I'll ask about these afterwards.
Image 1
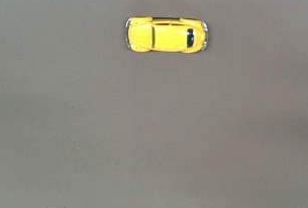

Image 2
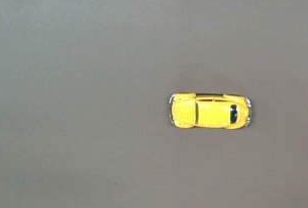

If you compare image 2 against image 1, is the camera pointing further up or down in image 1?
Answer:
down
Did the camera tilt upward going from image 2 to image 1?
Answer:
no
